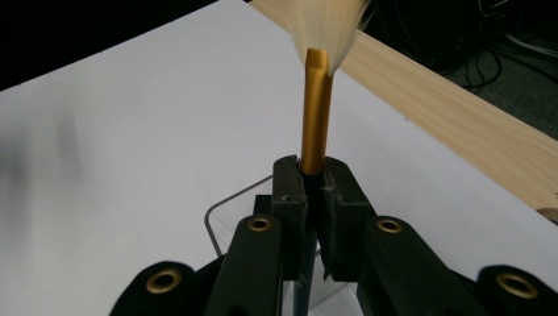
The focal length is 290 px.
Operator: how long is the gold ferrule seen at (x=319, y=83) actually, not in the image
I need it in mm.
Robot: 38
